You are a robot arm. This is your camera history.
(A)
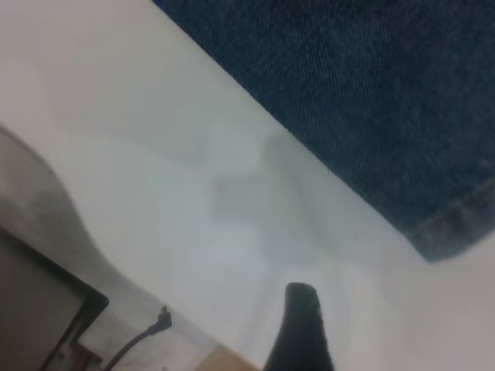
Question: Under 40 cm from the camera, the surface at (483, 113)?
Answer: Yes

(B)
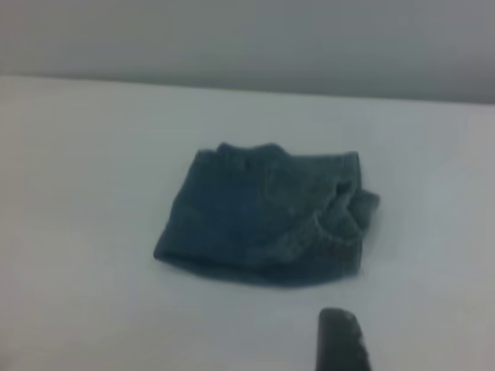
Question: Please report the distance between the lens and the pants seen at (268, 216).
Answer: 68.9 cm

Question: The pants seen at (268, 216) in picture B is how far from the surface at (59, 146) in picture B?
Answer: 43.2 cm

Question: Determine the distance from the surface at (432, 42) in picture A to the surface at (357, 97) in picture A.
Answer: 3.1 cm

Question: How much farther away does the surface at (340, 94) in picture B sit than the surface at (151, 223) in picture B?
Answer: 17.3 cm

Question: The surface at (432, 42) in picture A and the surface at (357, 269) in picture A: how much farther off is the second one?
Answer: 4.0 cm

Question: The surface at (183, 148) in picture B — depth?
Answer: 86.9 cm

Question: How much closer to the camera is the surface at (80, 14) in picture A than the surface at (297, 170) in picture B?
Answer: 55.7 cm

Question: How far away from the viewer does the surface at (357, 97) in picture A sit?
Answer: 17.4 cm

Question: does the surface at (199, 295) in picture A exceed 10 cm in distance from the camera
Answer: Yes

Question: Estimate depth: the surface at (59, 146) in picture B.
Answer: 93.2 cm

